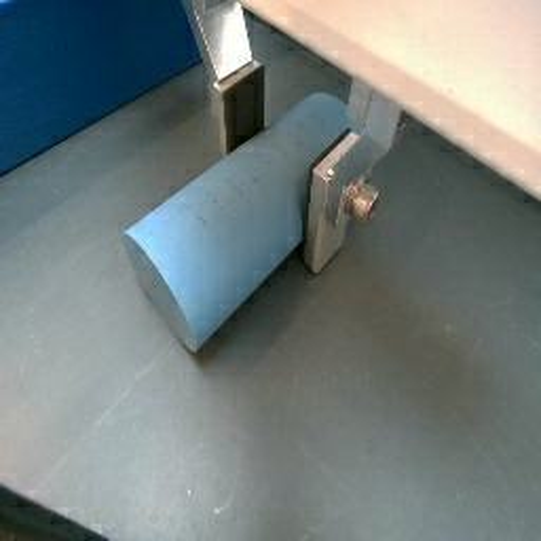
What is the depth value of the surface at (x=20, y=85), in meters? approx. 0.144 meters
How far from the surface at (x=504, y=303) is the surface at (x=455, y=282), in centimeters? approx. 2.0 centimeters
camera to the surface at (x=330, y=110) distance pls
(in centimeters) approx. 14.1 centimeters
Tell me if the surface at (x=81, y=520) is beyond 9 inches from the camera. no
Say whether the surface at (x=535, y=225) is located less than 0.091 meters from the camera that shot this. no
